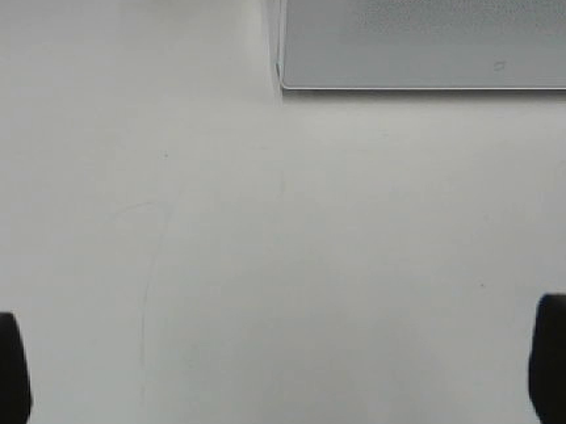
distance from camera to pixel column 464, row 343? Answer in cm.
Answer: about 40.0 cm
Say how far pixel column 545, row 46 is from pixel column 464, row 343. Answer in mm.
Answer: about 254 mm
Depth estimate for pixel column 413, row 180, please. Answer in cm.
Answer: about 48.5 cm
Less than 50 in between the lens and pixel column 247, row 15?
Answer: yes
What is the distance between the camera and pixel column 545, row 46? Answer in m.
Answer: about 0.509 m
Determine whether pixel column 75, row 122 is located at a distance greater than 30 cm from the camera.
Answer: yes
